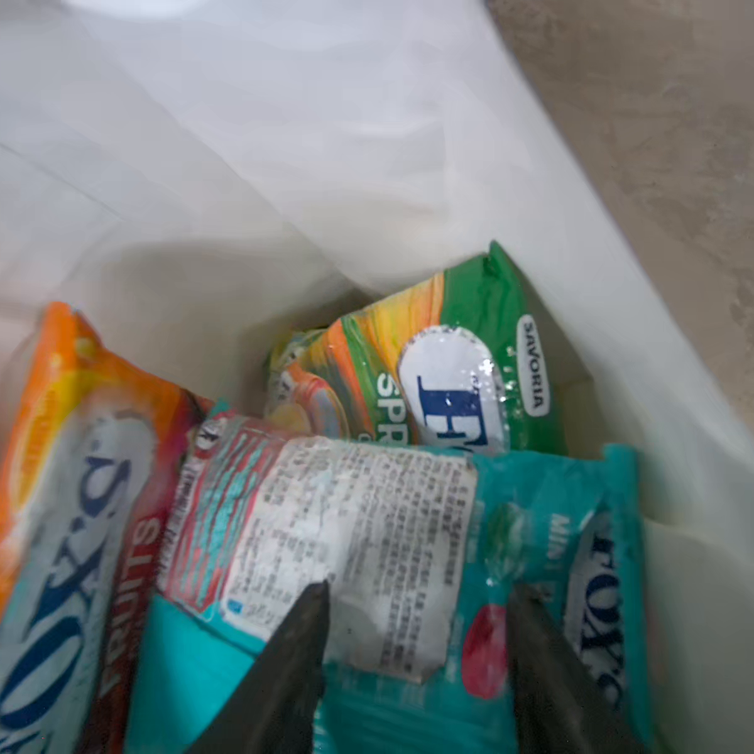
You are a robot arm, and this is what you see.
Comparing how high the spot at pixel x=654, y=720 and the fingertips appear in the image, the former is lower.
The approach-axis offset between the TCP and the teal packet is 0.4 inches.
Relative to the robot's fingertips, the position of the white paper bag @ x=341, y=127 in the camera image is higher.
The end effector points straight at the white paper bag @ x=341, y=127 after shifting 0.8 inches to the left and 3.6 inches up.
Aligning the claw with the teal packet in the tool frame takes 0.0 inches to the right and 0.5 inches up.
